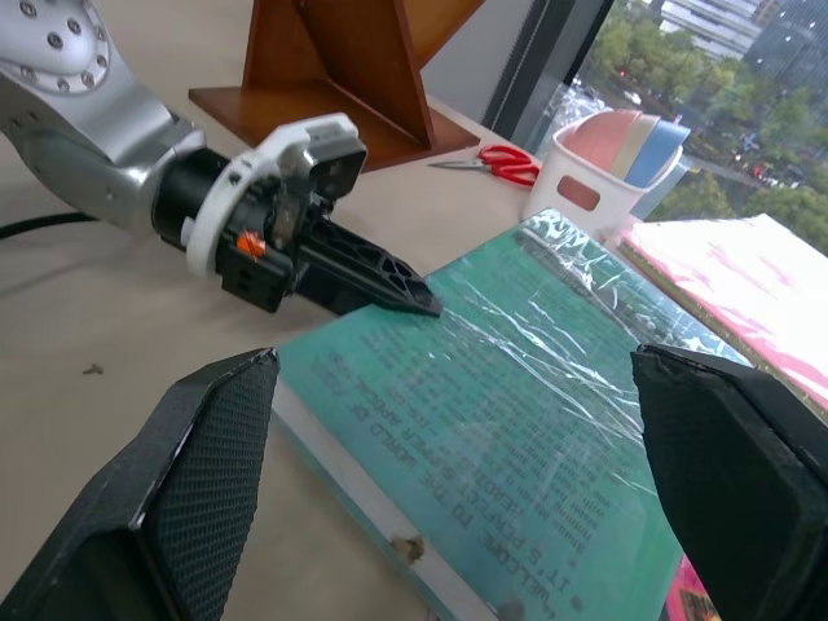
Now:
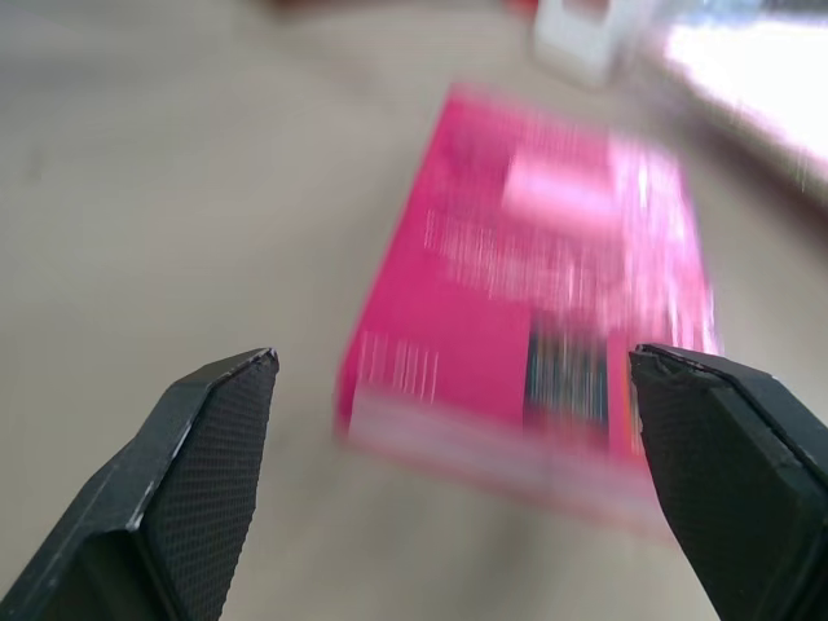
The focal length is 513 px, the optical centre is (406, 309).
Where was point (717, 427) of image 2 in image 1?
on the gripper
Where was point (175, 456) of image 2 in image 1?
on the gripper
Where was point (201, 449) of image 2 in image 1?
on the gripper
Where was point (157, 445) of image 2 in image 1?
on the gripper
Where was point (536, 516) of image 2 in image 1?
out of view
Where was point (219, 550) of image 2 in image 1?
on the gripper
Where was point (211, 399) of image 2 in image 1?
on the gripper
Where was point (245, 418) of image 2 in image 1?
on the gripper
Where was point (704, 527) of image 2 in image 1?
on the gripper
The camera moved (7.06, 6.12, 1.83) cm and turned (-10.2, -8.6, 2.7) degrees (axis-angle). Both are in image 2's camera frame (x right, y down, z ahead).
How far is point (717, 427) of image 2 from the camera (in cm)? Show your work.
In image 1: it moves with the camera, so can't triangulate
Estimated depth ≈ 7.1 cm
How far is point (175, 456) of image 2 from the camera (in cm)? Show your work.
In image 1: it moves with the camera, so can't triangulate
Estimated depth ≈ 6.3 cm
